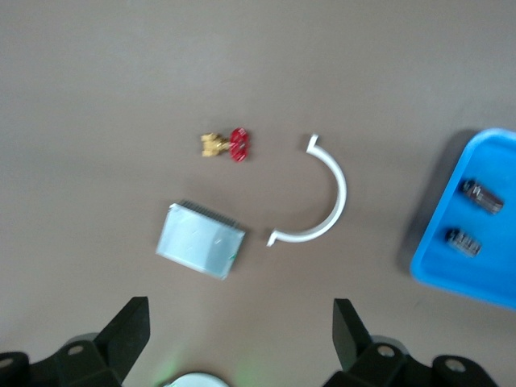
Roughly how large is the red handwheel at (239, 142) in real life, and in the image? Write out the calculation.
True size ≈ 5.2 cm
Edge pixels: (238, 161), (240, 128)
Size in the image = √((240 - 238)² + (161 - 128)²) = 33 px
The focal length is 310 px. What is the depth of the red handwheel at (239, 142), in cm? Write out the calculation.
Depth = focal length · true size / size in the image = 310 · 5.2 / 33 = 48.8 cm
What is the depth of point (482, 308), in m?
0.562
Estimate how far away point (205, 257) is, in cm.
54.1
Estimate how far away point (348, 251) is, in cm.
55.4
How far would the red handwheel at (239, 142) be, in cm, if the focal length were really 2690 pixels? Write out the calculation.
Depth = focal length · true size / size in the image = 2690 · 5.2 / 33 = 423.9 cm
